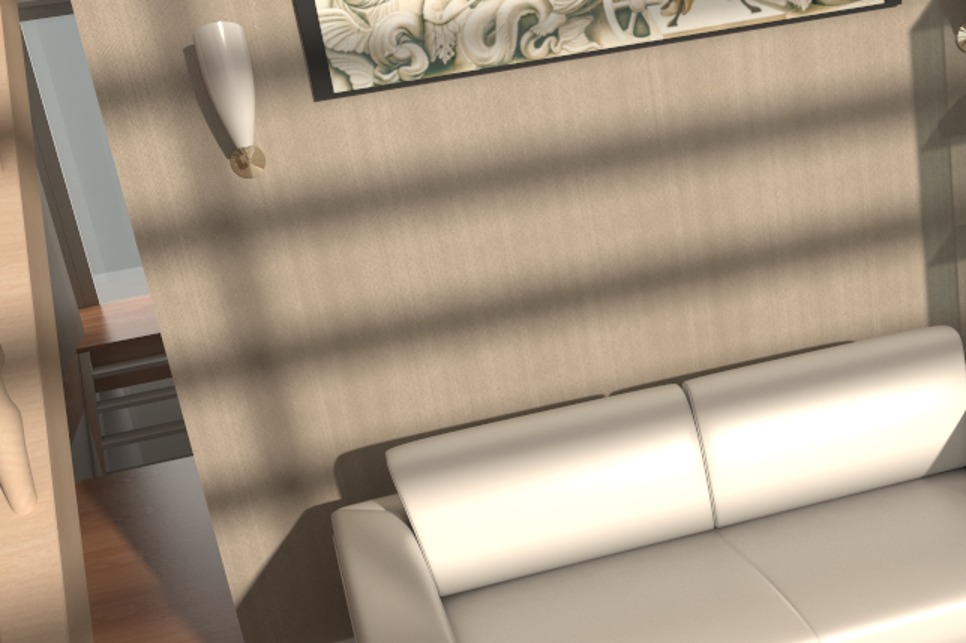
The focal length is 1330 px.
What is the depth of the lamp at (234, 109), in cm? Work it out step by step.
Opposite edges: (215, 21), (251, 178)
Real span ≈ 36.8 cm
Span in the image = √((251 - 215)² + (178 - 21)²) = 161 px
Distance from the camera = focal length · real span / span in the image = 1330 · 36.8 / 161 = 304.0 cm
